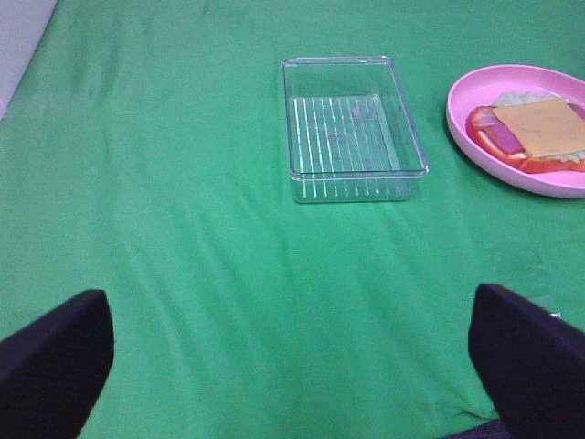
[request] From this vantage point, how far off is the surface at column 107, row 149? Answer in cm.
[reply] 50.2
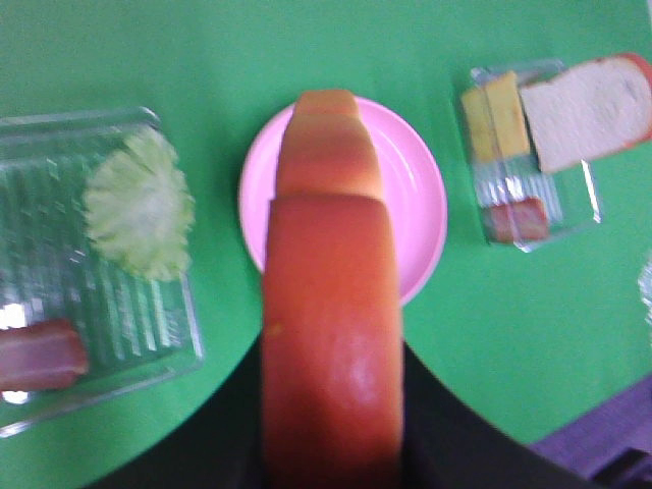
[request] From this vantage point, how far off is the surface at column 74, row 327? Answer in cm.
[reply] 36.5
